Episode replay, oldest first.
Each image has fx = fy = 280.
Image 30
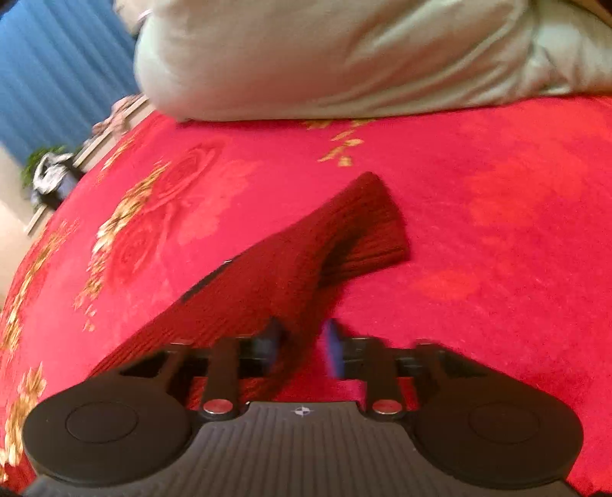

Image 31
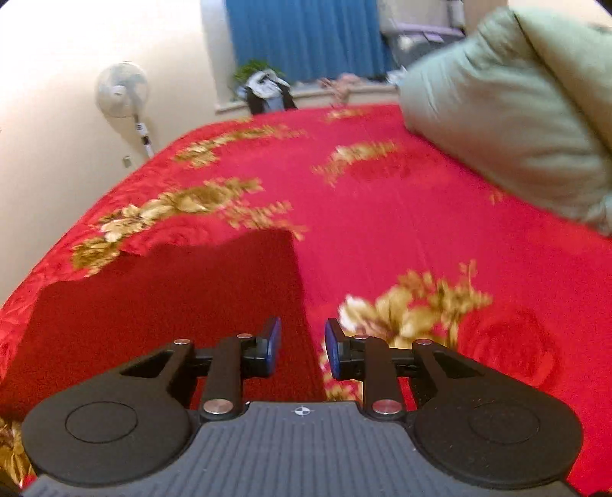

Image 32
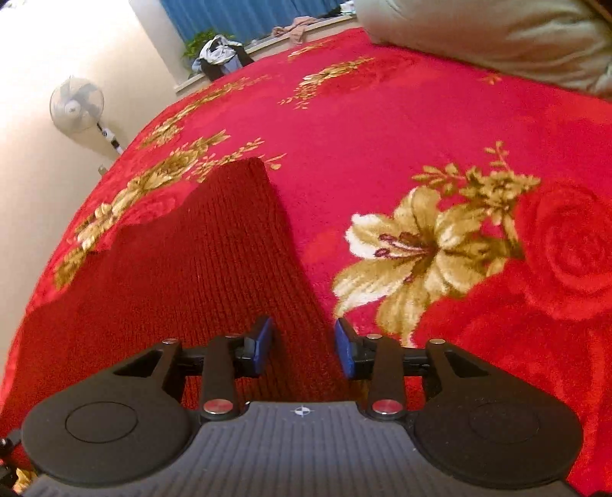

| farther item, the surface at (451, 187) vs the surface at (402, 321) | the surface at (451, 187) |
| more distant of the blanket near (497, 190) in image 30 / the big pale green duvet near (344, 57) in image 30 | the big pale green duvet |
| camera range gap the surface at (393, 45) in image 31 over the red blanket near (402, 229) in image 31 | 125.9 centimeters |
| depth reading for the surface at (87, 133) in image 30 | 158.7 centimeters |
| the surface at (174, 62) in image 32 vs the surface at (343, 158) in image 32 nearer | the surface at (343, 158) in image 32 |
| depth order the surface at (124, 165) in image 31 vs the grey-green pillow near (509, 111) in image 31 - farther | the surface at (124, 165) in image 31 |
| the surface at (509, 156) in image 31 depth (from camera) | 46.4 centimeters |
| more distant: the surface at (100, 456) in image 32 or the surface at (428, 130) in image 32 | the surface at (428, 130) in image 32 |
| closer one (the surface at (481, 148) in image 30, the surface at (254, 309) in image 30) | the surface at (254, 309) in image 30 |
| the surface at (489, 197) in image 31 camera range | 50.3 centimeters |
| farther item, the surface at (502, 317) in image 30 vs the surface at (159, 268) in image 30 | the surface at (159, 268) in image 30 |
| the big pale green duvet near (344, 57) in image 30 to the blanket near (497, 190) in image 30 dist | 18.4 centimeters |
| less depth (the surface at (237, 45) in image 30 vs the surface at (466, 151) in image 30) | the surface at (466, 151) in image 30 |
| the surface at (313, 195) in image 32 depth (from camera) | 28.4 centimeters |
